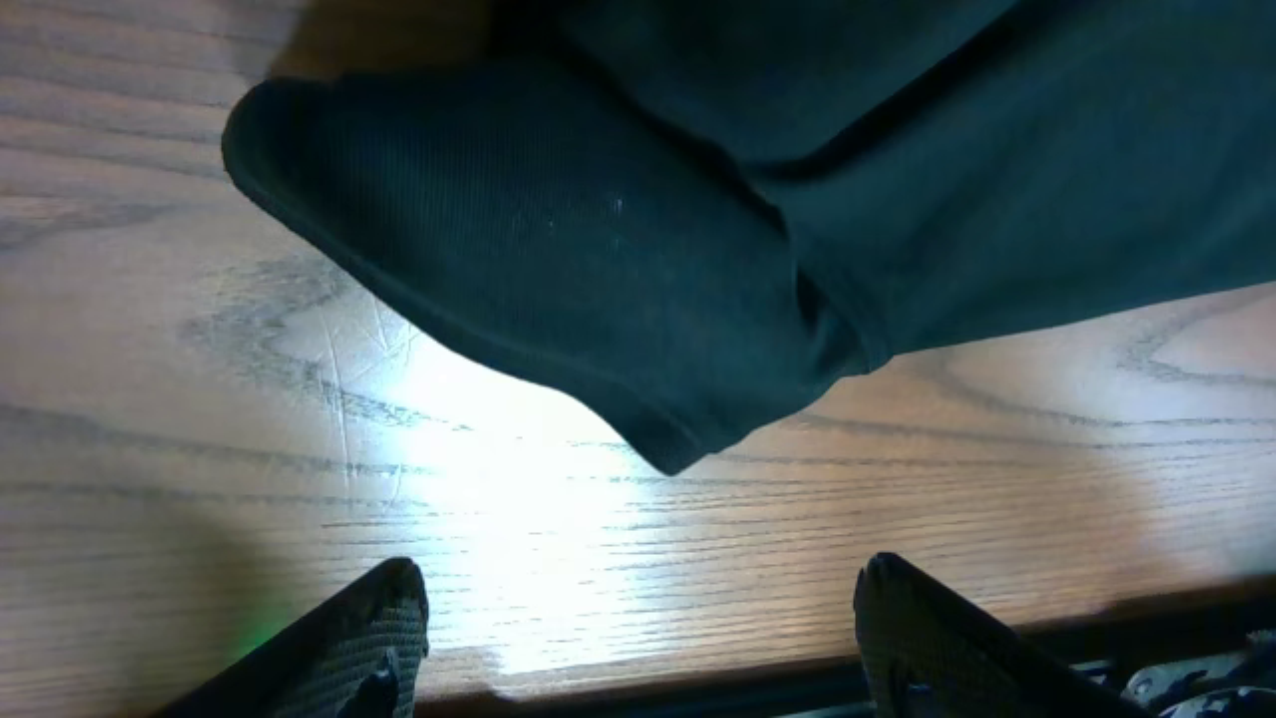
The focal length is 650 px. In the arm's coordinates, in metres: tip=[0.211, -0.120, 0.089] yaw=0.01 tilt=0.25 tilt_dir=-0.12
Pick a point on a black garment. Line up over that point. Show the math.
Black garment: at (732, 198)
Going straight down, the gripper lands at: (565, 366)
Error right in the image: about 0.044 m
Error up in the image: about 0.036 m
Image right, in the arm's axes = (cos(yaw), sin(yaw)) = (cos(0.01), sin(0.01)) = (1.000, 0.010)
Image up, in the arm's axes = (-sin(yaw), cos(yaw)) = (-0.010, 1.000)
Move = error right * image right + error up * image up = 0.044 * (1.000, 0.010) + 0.036 * (-0.010, 1.000) = (0.044, 0.036) m
Target = tip + move = (0.211, -0.120) + (0.044, 0.036) = (0.255, -0.084) m
Distance to move = sqrt(0.044^2 + 0.036^2) = 0.057 m
Lined up before the move (within 0.02 m)? 0.057 >= 0.02, so no
